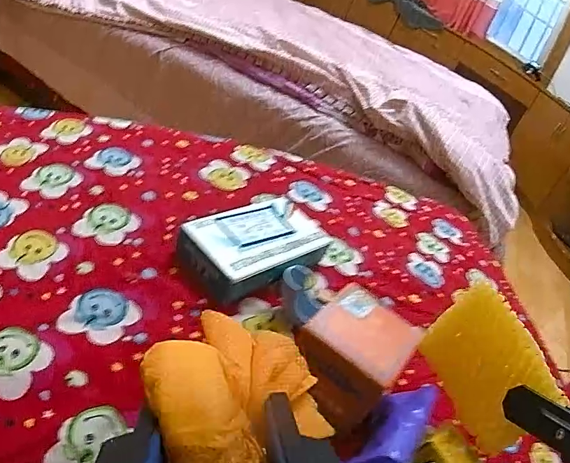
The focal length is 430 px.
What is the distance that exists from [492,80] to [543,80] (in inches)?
21.73

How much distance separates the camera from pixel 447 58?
2.811 m

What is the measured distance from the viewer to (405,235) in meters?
0.378

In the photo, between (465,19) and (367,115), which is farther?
(465,19)

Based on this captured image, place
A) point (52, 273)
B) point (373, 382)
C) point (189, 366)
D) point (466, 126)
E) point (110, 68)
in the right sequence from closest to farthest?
point (189, 366) < point (373, 382) < point (52, 273) < point (466, 126) < point (110, 68)

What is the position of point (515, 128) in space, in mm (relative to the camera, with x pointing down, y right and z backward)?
(-779, 1662, -2714)

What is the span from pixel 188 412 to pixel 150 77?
3.593 ft

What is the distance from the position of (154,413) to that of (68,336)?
109mm

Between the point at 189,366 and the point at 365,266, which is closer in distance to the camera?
the point at 189,366

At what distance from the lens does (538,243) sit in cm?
233.4

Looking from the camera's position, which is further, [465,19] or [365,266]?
[465,19]

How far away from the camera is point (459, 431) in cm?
20.0

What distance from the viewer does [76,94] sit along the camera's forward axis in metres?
1.194

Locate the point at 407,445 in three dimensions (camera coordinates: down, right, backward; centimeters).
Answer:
(8.8, 5.5, -16.1)

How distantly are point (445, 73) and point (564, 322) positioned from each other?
1352 mm

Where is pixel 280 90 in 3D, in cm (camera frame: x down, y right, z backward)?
(-32.1, -0.3, -94.5)

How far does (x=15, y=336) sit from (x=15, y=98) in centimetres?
160.2

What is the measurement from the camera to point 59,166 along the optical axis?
0.899ft

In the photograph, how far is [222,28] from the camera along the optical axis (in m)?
1.040

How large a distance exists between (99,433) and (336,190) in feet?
0.977

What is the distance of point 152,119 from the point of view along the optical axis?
1083 mm

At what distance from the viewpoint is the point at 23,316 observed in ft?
0.570

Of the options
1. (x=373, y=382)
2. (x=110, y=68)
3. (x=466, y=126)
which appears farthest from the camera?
(x=110, y=68)
